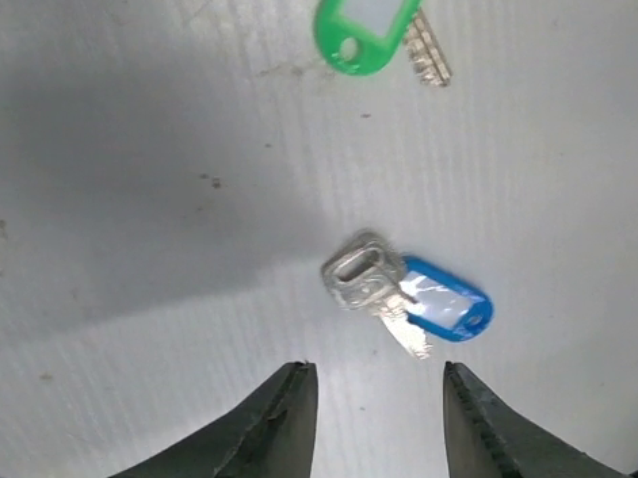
Query: To bring the green tag located at [370, 3] over to the blue tag located at [450, 312], does the robot need to move it down or up in the image?
Result: Down
Query: gripper too close to the blue tag located at [450, 312]. which way should it move sideways, left or right?
Result: Left
Query: Looking at this shot, are the fingertips on the left side of the small silver key located at [426, 57]? (yes/no)
Result: Yes
